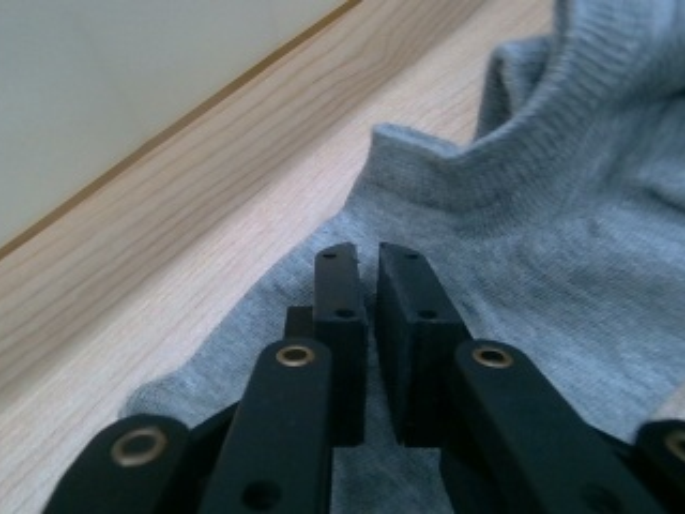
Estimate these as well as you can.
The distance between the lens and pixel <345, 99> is 0.157 m.
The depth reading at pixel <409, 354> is 0.072 m.
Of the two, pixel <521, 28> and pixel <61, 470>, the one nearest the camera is pixel <61, 470>.
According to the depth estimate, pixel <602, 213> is 0.100 m from the camera.
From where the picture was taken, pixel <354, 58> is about 0.167 m away.
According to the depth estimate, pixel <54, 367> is 0.114 m from the camera.
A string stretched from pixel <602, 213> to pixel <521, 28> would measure 0.100 m.
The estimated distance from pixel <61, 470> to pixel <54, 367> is 0.026 m.
